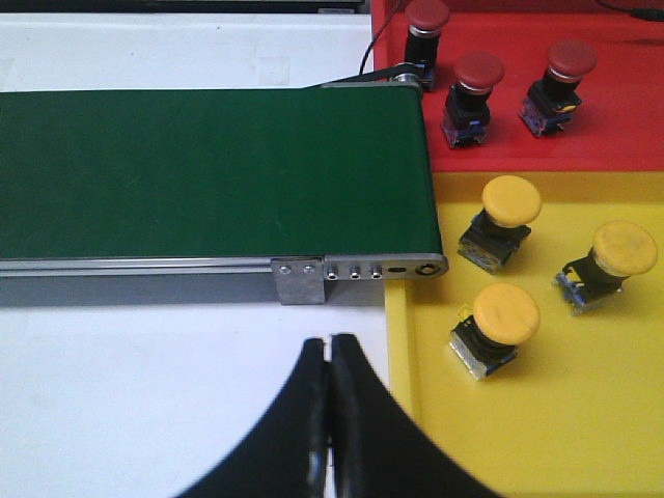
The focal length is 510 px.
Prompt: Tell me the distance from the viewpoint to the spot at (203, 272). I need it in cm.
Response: 33.5cm

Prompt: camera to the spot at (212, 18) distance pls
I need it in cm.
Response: 55.5cm

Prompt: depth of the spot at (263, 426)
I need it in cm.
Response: 7.7cm

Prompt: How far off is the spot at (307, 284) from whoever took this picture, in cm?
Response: 35.4cm

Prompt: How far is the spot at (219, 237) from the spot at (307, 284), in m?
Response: 0.069m

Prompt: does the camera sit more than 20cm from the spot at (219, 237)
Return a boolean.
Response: true

